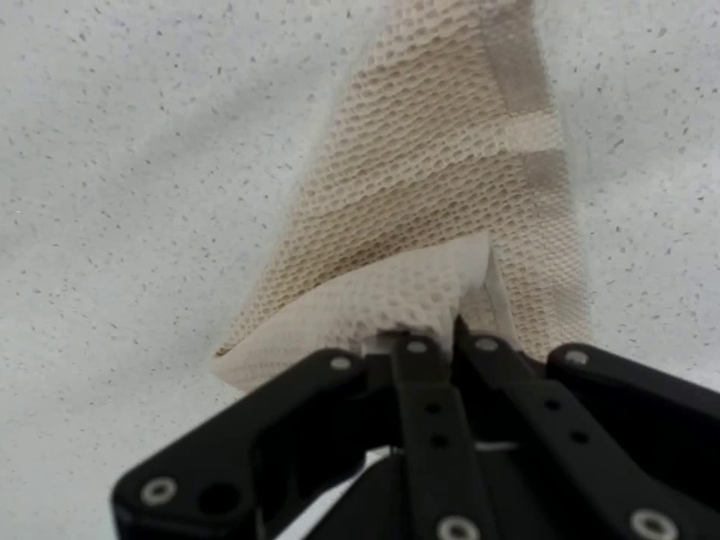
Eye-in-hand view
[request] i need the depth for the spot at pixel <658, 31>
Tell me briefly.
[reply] Depth: 20.5 centimetres.
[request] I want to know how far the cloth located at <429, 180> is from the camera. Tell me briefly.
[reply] Depth: 23.3 centimetres.
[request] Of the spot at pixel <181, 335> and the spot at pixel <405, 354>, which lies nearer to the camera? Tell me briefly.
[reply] The spot at pixel <405, 354> is closer.
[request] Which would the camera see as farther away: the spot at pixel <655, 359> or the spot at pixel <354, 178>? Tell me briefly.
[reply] The spot at pixel <655, 359> is further.
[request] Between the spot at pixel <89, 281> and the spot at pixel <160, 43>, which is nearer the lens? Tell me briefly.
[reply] Should be the spot at pixel <160, 43>.
